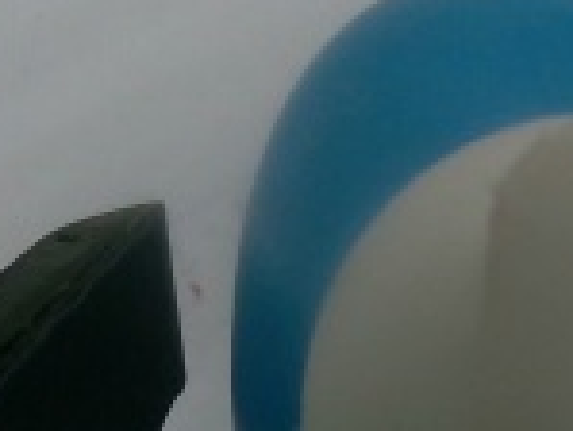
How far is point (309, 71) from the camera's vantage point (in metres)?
0.231

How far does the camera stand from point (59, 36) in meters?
0.245

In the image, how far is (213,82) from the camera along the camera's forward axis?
0.238m

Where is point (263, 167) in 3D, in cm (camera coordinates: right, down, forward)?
(-0.5, -1.3, 23.0)

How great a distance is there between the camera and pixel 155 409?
3.90 inches

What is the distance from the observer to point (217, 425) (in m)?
0.237

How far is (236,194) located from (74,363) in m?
0.159

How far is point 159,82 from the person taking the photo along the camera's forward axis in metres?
0.240

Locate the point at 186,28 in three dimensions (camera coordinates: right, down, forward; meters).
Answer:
(-0.026, -0.052, 0.239)

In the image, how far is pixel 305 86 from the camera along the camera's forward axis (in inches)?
8.91

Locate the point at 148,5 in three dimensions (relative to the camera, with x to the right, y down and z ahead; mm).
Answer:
(-37, -58, 241)

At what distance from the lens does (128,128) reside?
24.1 centimetres

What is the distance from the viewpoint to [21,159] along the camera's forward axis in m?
0.246
